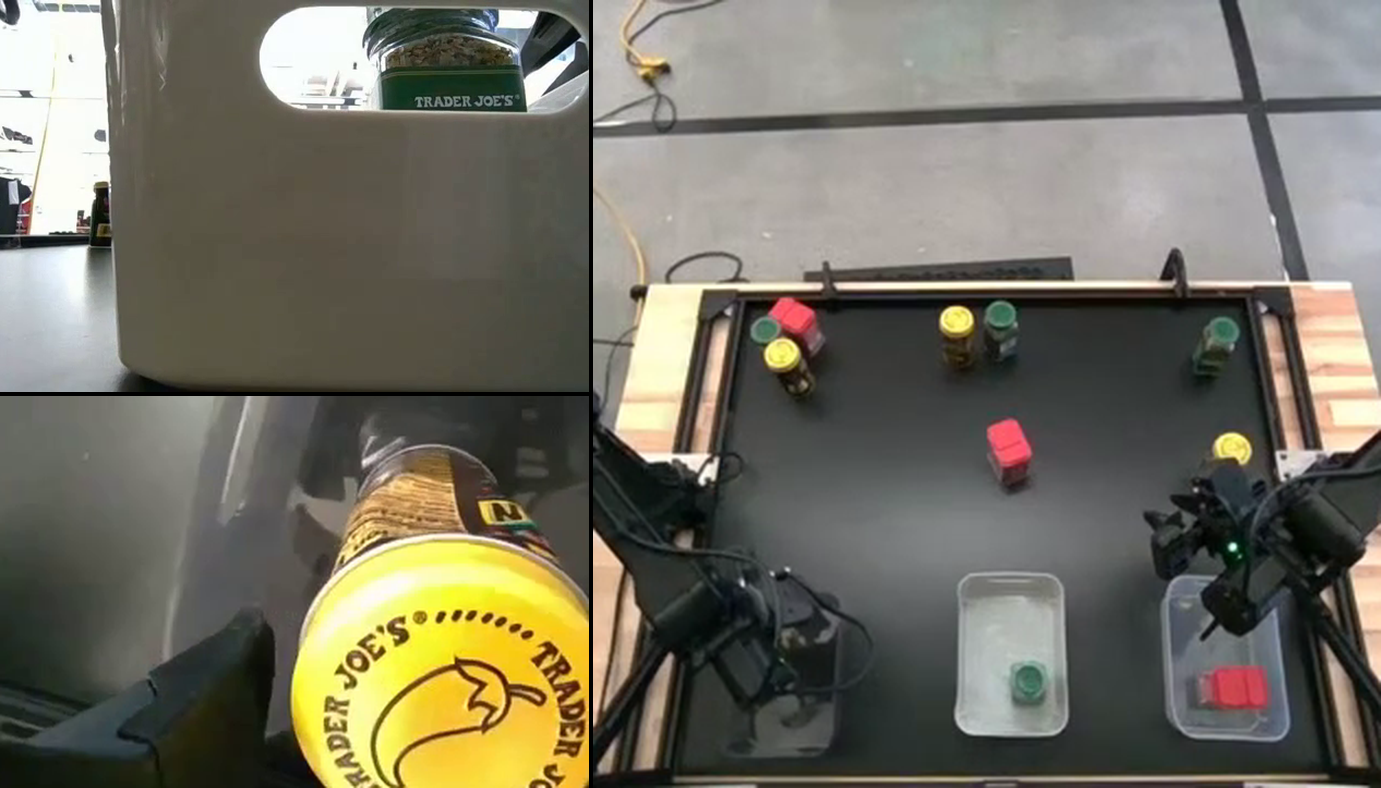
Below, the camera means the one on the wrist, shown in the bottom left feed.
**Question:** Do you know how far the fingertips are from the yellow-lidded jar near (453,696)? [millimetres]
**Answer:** Right now, the yellow-lidded jar near (453,696) is 33 millimetres from the gripper tips.

